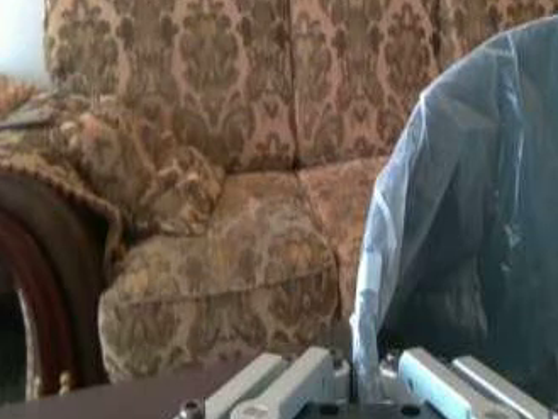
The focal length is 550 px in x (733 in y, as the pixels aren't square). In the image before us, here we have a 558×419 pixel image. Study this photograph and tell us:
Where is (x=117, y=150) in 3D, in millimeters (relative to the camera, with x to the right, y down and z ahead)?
(-387, -111, 1369)

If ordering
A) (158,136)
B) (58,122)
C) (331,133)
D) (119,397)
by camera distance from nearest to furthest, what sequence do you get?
(119,397)
(58,122)
(158,136)
(331,133)

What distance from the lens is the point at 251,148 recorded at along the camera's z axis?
177.6cm

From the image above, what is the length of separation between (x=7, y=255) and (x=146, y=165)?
0.356 meters

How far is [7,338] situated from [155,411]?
771 mm

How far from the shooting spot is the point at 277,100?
179.0 cm

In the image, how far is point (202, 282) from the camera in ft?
4.083

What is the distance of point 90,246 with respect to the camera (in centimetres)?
126.6

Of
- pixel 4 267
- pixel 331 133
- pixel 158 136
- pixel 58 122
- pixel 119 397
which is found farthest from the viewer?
pixel 331 133

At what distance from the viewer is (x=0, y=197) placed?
3.860 feet

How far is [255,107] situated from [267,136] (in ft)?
0.260

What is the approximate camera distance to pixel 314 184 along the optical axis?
168.5cm

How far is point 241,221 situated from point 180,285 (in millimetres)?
224

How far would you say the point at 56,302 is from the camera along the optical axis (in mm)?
1235

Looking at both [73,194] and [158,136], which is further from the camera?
[158,136]

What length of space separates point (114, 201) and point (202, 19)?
1.904 ft

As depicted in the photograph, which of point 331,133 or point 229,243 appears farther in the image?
point 331,133

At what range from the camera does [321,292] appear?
4.179 feet

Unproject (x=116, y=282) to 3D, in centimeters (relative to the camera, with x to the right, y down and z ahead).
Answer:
(-35.7, 11.8, 126.6)

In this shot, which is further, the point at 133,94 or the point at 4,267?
the point at 133,94

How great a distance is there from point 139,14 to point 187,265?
72.7 cm

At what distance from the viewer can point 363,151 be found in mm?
1825

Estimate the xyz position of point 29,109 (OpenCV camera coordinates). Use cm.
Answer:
(-67.0, -20.7, 154.0)
